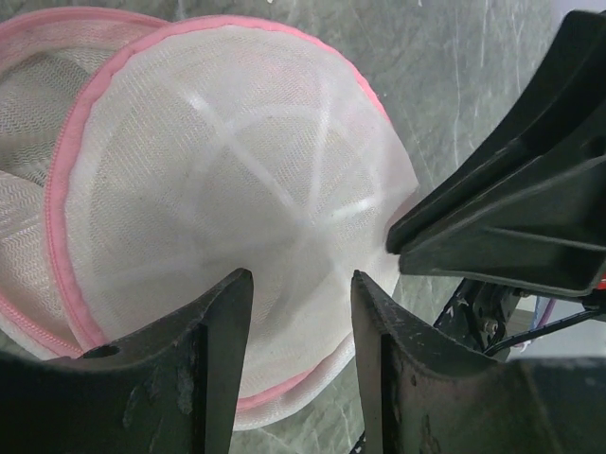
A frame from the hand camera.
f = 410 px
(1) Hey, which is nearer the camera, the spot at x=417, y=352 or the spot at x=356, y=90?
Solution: The spot at x=417, y=352, I think.
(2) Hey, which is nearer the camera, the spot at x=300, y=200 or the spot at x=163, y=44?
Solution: The spot at x=163, y=44, I think.
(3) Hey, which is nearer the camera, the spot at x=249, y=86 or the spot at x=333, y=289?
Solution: The spot at x=249, y=86, I think.
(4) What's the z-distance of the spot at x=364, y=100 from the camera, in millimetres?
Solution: Estimated at 172 millimeters.
